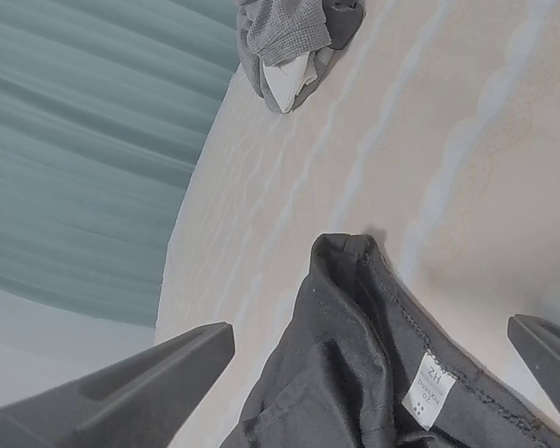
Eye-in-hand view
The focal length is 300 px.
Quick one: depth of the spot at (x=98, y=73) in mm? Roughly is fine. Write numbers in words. One thousand three hundred sixty-four millimetres.
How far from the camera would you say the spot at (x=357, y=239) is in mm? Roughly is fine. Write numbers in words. One hundred sixty-eight millimetres.
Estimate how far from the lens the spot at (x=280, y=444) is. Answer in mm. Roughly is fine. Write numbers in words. One hundred ninety-five millimetres.
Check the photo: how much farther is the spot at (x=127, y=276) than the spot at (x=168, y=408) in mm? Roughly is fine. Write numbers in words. Two thousand one hundred sixty-two millimetres.
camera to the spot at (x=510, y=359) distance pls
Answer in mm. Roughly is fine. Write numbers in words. Eighty-four millimetres.
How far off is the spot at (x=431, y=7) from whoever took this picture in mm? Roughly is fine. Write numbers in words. One hundred fifty-five millimetres.
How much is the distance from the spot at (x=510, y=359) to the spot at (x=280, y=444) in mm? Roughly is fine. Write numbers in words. One hundred seventy-one millimetres.
